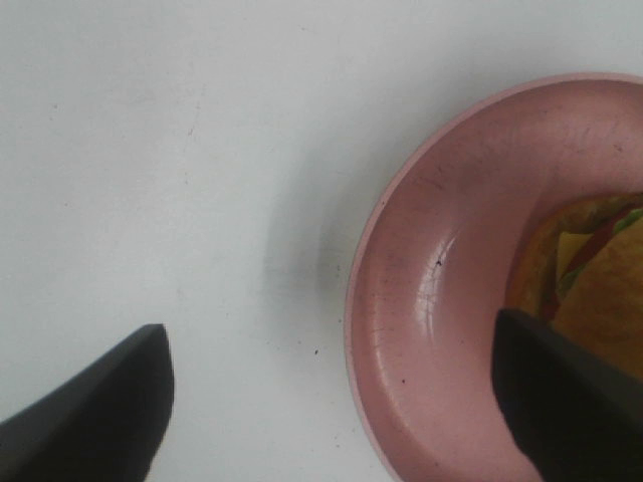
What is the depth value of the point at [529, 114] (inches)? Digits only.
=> 8.3
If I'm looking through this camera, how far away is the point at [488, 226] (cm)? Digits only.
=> 22.8
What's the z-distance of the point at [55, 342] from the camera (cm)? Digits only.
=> 22.1
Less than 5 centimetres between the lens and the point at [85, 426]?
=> No.
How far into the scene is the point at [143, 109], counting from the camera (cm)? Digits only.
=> 21.3
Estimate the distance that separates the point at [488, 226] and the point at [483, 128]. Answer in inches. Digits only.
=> 1.8
